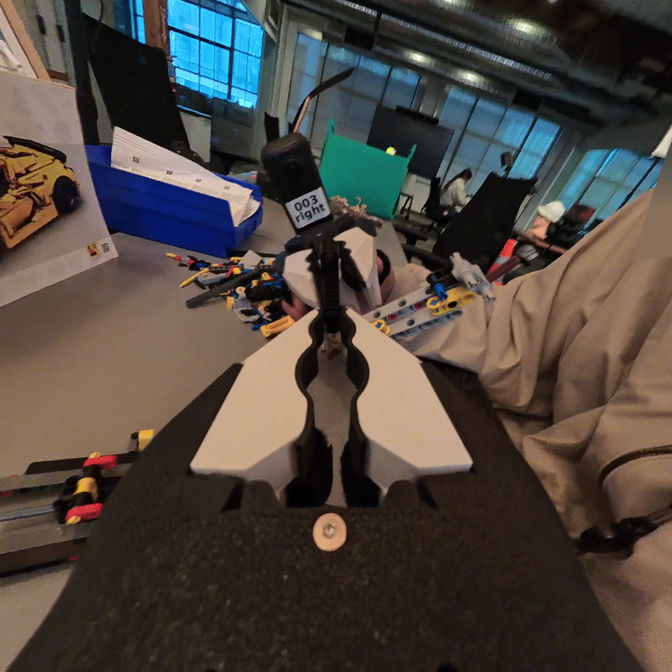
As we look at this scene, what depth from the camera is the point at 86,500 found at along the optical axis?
154mm

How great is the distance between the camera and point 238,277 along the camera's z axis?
0.42 meters

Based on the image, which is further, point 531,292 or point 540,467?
point 531,292

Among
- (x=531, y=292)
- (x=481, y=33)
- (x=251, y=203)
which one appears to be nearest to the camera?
(x=531, y=292)

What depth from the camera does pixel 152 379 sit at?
0.26 m

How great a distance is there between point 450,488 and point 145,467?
0.07m

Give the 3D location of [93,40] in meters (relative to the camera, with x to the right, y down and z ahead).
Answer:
(-0.776, -0.944, 0.901)

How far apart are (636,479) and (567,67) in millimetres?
5888

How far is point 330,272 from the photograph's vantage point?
129mm

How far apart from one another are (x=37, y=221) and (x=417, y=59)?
21.526ft

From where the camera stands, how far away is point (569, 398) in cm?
33.3

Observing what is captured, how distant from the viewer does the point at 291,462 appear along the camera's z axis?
0.07m

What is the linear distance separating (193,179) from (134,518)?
68.3 centimetres

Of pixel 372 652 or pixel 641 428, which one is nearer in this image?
pixel 372 652

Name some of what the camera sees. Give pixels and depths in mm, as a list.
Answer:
- assembly [418, 309]: 157 mm
- thin black beam [330, 283]: 131 mm
- grey table [109, 363]: 259 mm
- beige sleeve [545, 345]: 371 mm
- car-picture box [36, 203]: 299 mm

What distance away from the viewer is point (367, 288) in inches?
6.68

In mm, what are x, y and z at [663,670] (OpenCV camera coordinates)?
(181, 184, 155)

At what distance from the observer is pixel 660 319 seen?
0.830 feet
